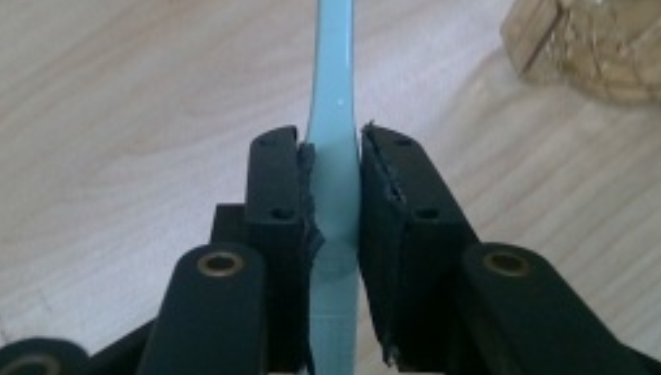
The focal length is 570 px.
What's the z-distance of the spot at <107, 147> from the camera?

23.6 cm

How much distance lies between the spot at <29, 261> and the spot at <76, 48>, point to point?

9.6 cm

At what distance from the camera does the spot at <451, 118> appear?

24.5 cm

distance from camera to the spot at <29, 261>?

22.7 cm

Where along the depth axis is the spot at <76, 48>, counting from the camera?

24.3 cm

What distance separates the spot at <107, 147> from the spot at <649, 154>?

22.7 cm

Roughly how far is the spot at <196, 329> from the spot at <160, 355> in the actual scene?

0.5 cm

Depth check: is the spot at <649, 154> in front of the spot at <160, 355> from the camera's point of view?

No

